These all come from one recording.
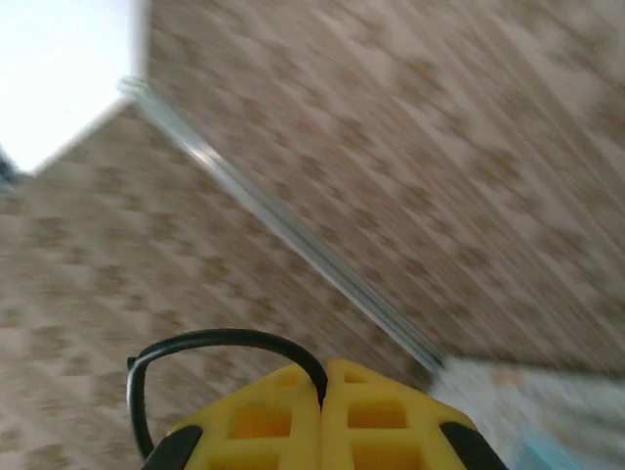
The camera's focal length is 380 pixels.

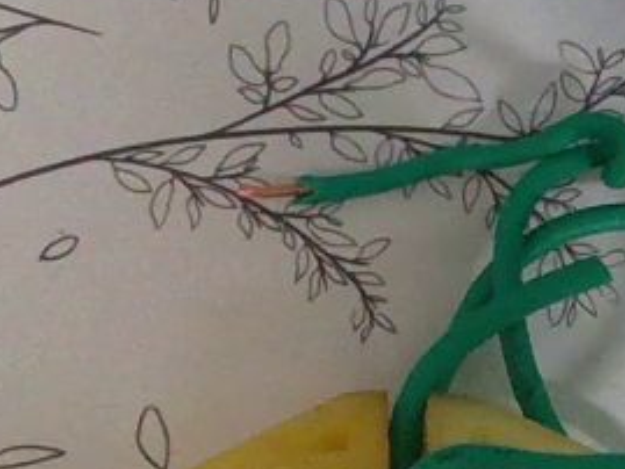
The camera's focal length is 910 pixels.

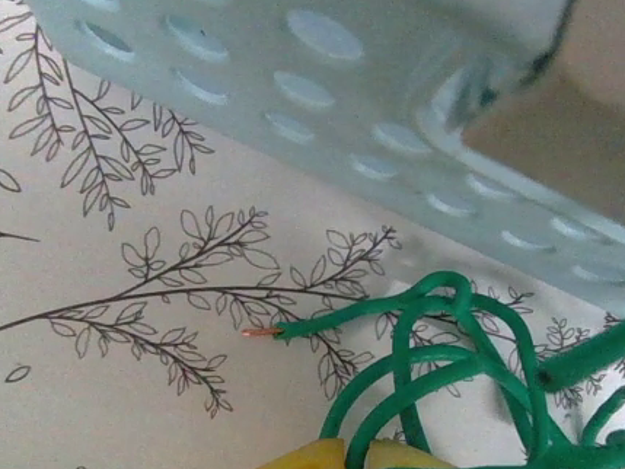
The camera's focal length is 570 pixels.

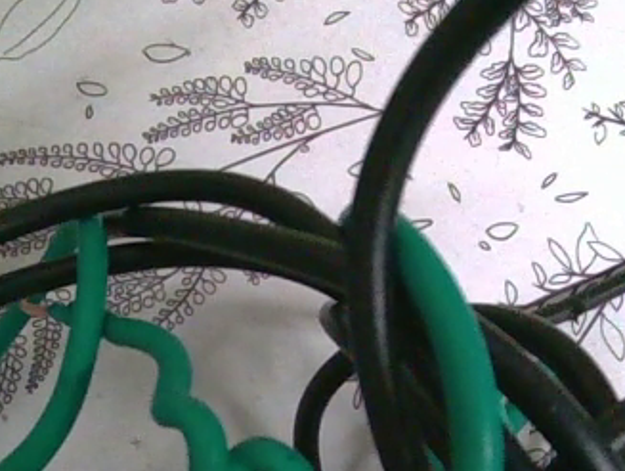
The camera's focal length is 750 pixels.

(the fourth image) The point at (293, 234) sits 66 mm from the camera.
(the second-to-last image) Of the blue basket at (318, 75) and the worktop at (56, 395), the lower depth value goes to the blue basket.
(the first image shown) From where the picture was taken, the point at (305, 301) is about 871 mm away.
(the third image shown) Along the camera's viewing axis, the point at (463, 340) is 113 mm out.
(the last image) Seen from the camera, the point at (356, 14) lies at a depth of 129 mm.
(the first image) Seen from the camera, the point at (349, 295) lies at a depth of 912 mm.
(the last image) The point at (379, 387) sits 56 mm from the camera.
